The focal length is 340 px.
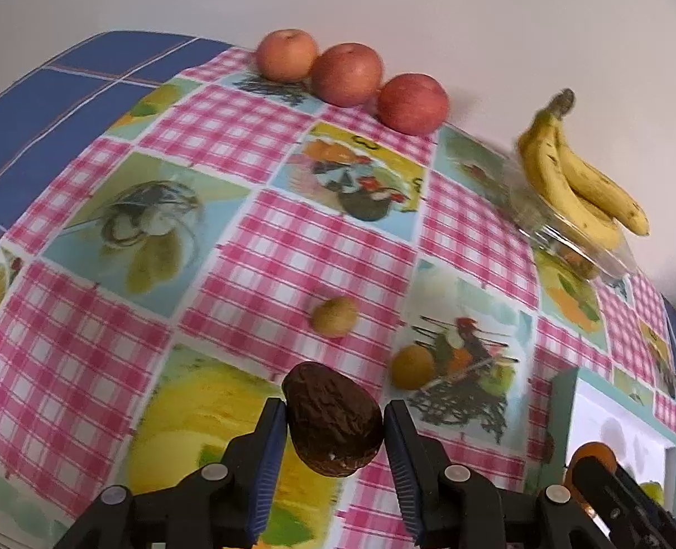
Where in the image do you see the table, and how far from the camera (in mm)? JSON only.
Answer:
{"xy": [236, 237], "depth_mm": 218}

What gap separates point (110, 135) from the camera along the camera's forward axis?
0.783ft

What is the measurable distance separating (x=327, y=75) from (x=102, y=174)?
0.24 metres

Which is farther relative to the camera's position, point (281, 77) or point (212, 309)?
point (281, 77)

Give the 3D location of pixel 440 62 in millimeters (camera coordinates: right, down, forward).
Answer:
(127, -269, 356)

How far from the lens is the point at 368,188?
274mm

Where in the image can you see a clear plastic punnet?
[565, 242]

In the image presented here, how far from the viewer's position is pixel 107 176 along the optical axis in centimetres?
21.6

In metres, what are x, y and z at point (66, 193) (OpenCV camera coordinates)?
(-0.206, -0.070, 0.198)

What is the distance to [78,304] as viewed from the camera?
16.2cm

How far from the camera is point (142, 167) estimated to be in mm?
228

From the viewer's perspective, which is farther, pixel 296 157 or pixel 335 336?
pixel 296 157

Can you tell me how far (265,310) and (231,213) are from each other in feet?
0.25

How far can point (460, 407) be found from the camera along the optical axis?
0.655 ft

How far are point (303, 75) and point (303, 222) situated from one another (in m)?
0.22

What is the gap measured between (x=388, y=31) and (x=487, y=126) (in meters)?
0.18

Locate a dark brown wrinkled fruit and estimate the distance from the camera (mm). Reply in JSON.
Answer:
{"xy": [332, 419], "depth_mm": 95}

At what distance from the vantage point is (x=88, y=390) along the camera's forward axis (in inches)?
5.51

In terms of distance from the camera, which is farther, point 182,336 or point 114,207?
point 114,207

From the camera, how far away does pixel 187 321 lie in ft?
0.59
